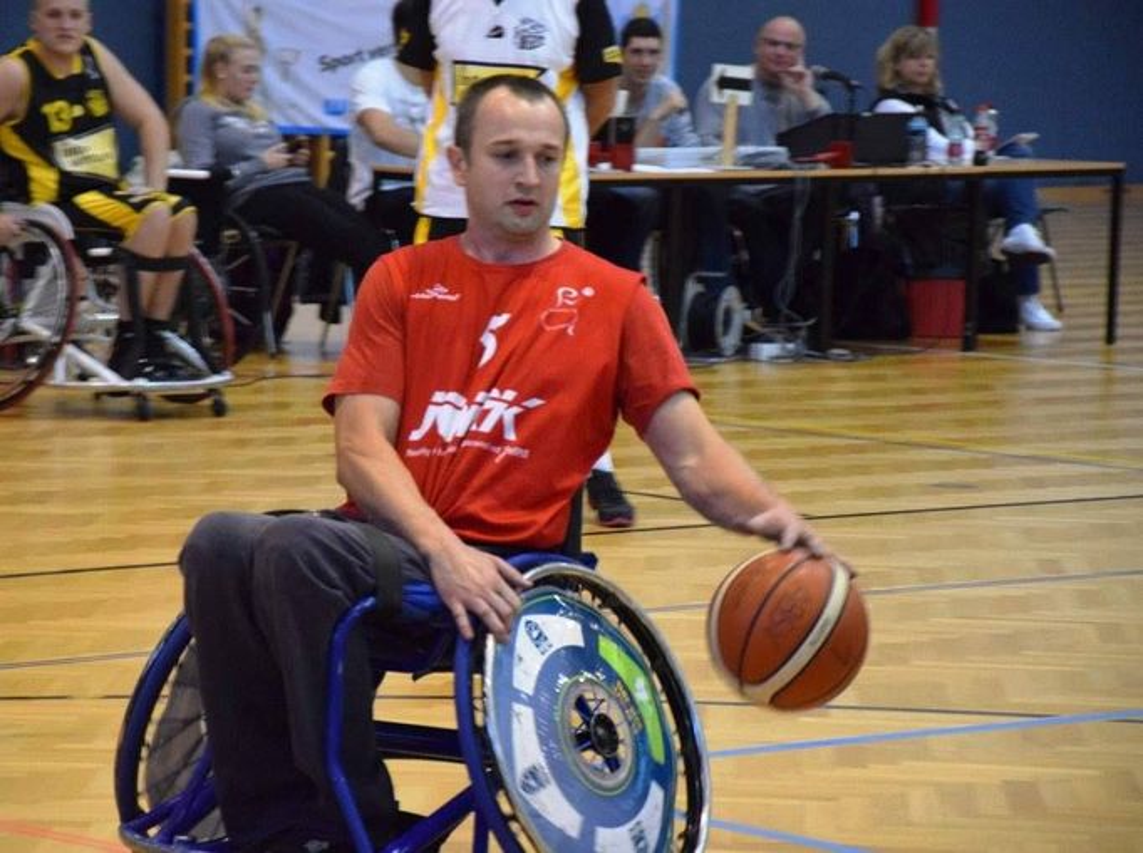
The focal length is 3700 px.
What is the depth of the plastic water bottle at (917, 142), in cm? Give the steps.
Endpoints: (917, 114), (918, 164)
Real span: about 20.3 cm
Span in the image = sqrt((918 - 917)^2 + (164 - 114)^2) = 50 px
Depth = focal length * real span / span in the image = 3700 * 20.3 / 50 = 1502.2 cm
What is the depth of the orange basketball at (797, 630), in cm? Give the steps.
Endpoints: (706, 630), (869, 630)
Real span: about 19.7 cm
Span in the image = 869 - 706 = 163 px
Depth = focal length * real span / span in the image = 3700 * 19.7 / 163 = 447.2 cm
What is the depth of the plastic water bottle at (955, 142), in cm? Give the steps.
Endpoints: (956, 123), (956, 165)
Real span: about 17.2 cm
Span in the image = 165 - 123 = 42 px
Depth = focal length * real span / span in the image = 3700 * 17.2 / 42 = 1515.2 cm
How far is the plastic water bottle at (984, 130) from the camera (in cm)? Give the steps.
Endpoints: (986, 104), (986, 163)
Real span: about 25.6 cm
Span in the image = 163 - 104 = 59 px
Depth = focal length * real span / span in the image = 3700 * 25.6 / 59 = 1605.4 cm
